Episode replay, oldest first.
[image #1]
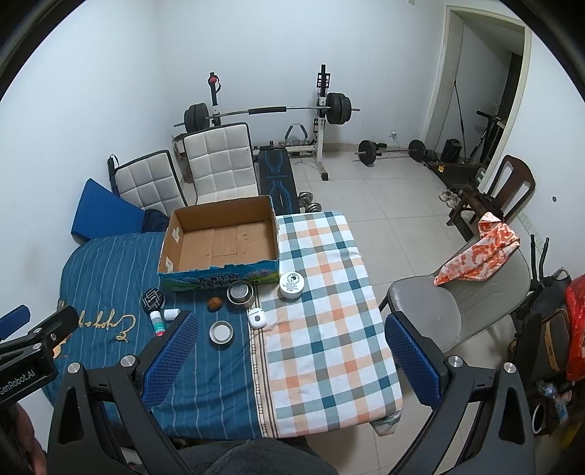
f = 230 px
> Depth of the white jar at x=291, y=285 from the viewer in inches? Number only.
23.1
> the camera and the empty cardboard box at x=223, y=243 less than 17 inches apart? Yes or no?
no
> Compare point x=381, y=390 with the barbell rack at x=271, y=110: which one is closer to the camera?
point x=381, y=390
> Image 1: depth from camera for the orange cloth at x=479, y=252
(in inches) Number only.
27.8
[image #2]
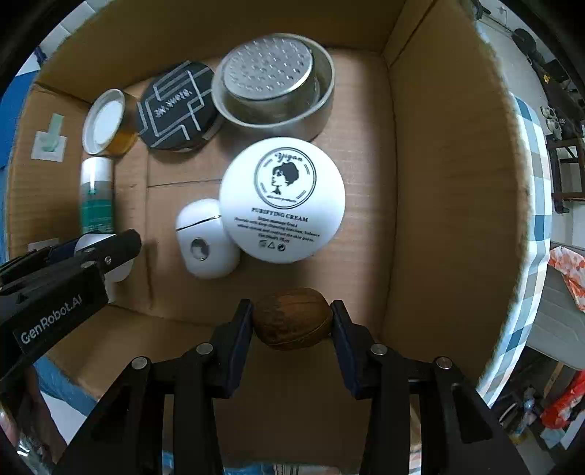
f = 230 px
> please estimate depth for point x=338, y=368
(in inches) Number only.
5.0
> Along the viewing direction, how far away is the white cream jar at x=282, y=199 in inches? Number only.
4.6
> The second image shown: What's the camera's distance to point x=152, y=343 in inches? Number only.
5.4
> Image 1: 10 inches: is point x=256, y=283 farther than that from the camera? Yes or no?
yes
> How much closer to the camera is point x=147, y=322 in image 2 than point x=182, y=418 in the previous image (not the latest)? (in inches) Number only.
8.4
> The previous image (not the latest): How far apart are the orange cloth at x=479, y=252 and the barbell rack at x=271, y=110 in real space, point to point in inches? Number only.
73.0
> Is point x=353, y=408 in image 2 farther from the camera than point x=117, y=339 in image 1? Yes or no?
no
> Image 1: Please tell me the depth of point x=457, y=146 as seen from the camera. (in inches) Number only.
87.0
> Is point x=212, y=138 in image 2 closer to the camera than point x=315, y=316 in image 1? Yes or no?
yes
